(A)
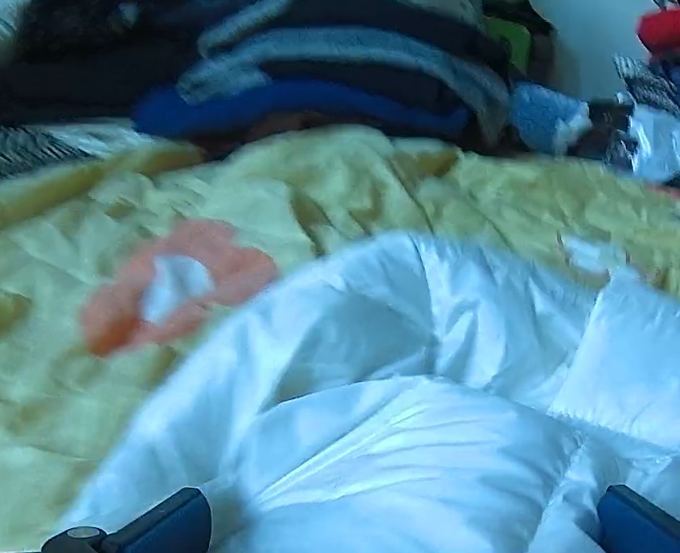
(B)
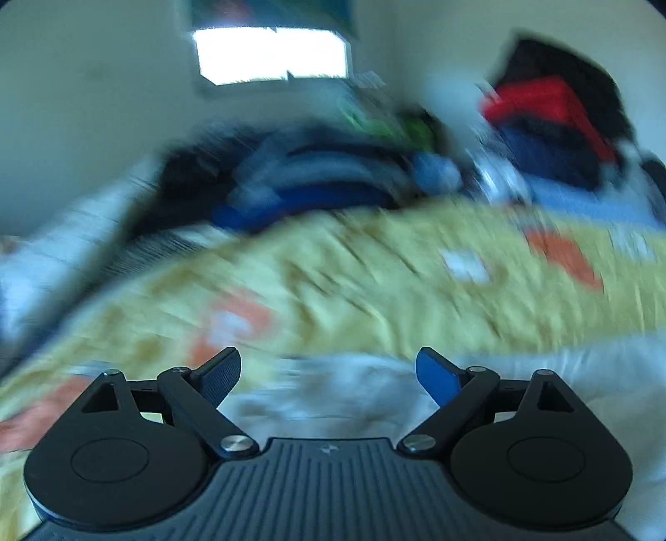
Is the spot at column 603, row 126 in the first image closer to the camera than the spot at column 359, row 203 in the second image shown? No.
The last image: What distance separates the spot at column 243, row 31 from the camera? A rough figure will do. 1.39 meters.
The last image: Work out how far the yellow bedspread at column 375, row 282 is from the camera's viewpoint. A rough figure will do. 0.28 meters.
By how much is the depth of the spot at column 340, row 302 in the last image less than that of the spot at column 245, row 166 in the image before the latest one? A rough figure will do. 0.08 meters.
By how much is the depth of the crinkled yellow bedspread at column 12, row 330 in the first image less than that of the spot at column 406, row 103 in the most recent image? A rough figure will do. 2.01 meters.
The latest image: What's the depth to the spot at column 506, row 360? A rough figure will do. 0.19 meters.
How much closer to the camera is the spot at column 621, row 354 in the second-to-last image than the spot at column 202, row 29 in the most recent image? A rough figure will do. 1.04 meters.
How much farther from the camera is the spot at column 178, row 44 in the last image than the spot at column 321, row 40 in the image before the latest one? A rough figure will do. 0.75 meters.
